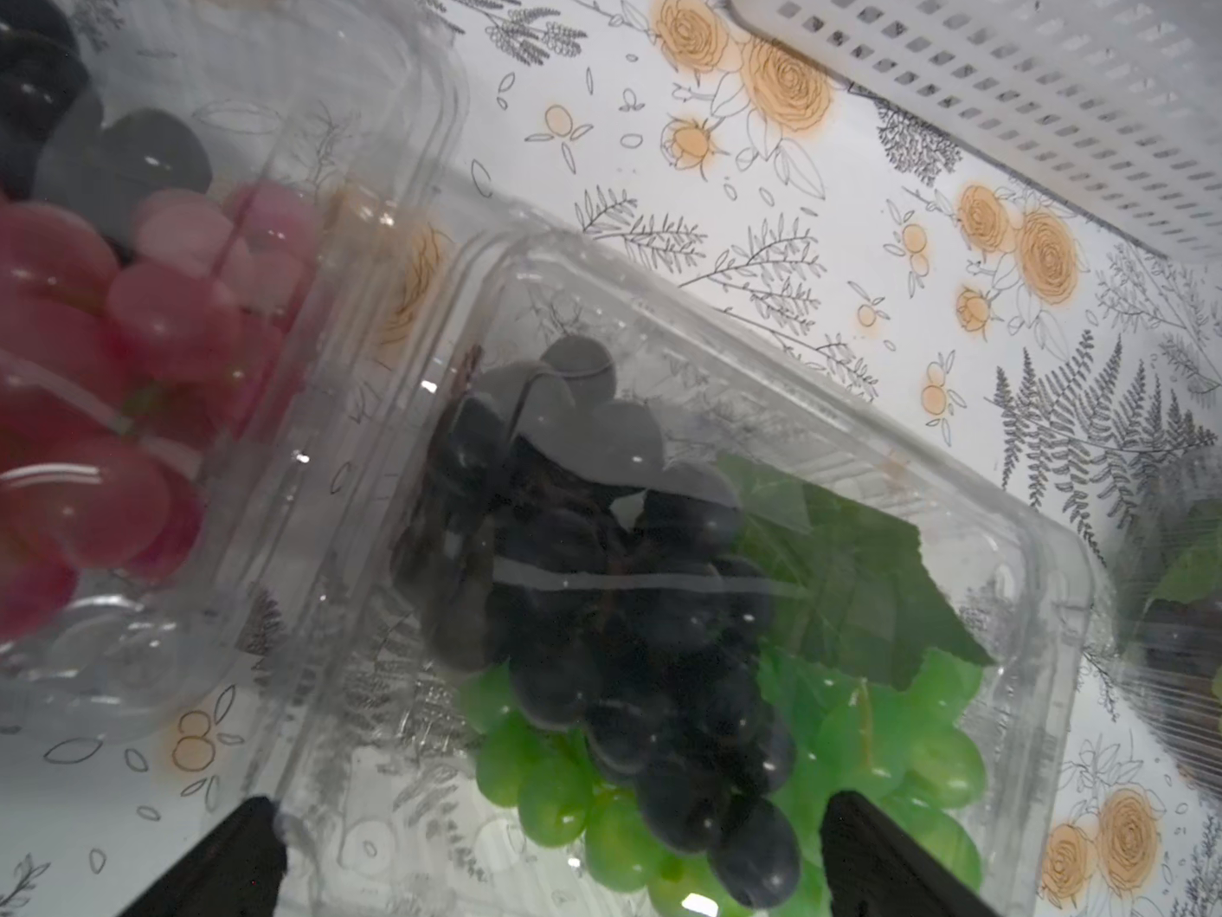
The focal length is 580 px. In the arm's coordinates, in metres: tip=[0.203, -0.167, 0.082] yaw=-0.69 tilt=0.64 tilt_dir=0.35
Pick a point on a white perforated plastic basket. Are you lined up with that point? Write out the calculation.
White perforated plastic basket: at (1162, 93)
Going straight down, the gripper lands at: (454, 701)
Gap right in the image ≈ 0.211 m
Gap up in the image ≈ 0.173 m
Image right, in the arm's axes = (cos(yaw), sin(yaw)) = (cos(-0.69), sin(-0.69)) = (0.771, -0.637)
Image up, in the arm's axes = (-sin(yaw), cos(yaw)) = (0.637, 0.771)
Move = gap right × image right + gap up × image up = 0.211 × (0.771, -0.637) + 0.173 × (0.637, 0.771) = (0.273, -0.001) m
New position = tip + move = (0.203, -0.167) + (0.273, -0.001) = (0.476, -0.168) m
Distance to move = √(0.273² + (-0.001)²) = 0.273 m
Lined up (within 0.02 m)? 0.273 ≥ 0.02, so no
